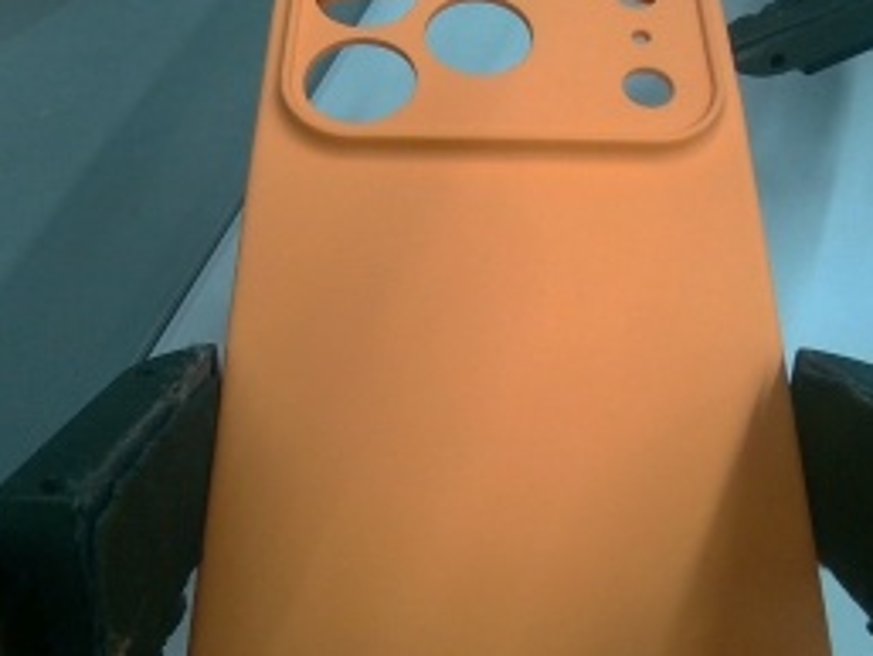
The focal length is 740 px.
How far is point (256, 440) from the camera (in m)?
0.084
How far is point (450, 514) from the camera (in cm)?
8.1
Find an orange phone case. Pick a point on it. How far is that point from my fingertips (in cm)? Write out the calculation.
Where the fingertips would meet: at (501, 392), depth ≈ 11.4 cm
Orange phone case: at (511, 572), depth ≈ 7.9 cm
Forward = object depth - fingertip depth = 7.9 - 11.4 = -3.5 cm
Right of the fingertips ≈ -0.2 cm
Down from the fingertips ≈ 1.7 cm
Total distance = sqrt(forward^2 + right^2 + down^2) = sqrt((-3.5)^2 + (-0.2)^2 + 1.7^2) = 3.9 cm
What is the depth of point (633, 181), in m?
0.095
